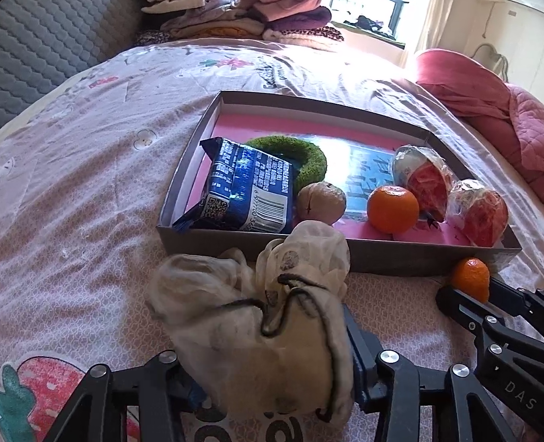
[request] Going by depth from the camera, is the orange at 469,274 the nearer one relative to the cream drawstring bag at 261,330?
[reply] no
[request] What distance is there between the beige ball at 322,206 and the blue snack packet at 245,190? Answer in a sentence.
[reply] It comes to 0.052 m.
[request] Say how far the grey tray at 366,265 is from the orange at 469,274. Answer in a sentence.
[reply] That's roughly 0.075 m.
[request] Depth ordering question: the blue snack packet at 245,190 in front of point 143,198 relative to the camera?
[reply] yes
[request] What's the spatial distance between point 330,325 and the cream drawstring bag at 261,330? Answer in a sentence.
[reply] They're about 0.022 m apart.
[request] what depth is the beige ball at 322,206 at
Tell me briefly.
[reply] About 0.151 m.
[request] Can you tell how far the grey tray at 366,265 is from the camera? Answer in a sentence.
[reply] I'd estimate 0.136 m.
